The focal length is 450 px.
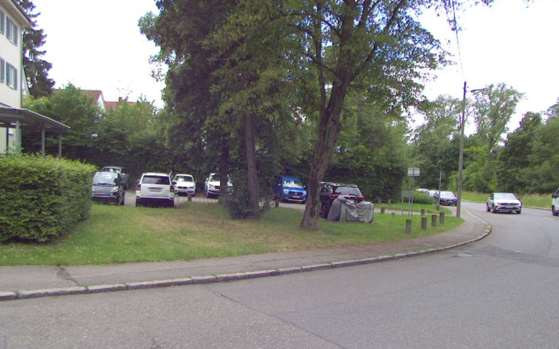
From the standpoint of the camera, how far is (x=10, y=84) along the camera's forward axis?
28779 mm

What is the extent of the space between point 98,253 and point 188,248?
2.13m

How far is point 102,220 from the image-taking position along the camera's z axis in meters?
12.3

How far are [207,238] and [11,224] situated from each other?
4660 mm

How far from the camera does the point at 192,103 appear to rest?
712 inches

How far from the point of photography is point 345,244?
12502 millimetres

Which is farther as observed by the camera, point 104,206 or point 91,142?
point 91,142

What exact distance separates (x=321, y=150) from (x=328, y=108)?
1.42 metres

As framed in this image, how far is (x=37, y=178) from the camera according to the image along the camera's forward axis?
8.64 m

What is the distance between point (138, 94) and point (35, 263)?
28896 mm

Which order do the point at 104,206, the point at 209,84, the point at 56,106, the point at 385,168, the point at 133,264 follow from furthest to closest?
the point at 385,168, the point at 56,106, the point at 104,206, the point at 209,84, the point at 133,264

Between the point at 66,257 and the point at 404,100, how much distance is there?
1068 cm

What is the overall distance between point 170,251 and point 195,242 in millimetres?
1504

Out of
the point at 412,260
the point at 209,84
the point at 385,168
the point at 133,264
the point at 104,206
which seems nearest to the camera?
the point at 133,264

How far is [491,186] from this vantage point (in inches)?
2700

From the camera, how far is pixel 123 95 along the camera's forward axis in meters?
34.3

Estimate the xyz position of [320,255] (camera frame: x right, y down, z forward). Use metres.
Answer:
(0.90, 1.77, 10.47)

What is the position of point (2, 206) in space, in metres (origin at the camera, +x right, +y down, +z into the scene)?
(-5.50, 0.61, 8.40)

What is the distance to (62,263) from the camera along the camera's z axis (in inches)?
297

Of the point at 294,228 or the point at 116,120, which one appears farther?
the point at 116,120

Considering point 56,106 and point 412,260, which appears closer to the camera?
point 412,260

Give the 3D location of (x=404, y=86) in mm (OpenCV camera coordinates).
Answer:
(3617, -2483, 14049)

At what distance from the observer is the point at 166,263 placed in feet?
27.4
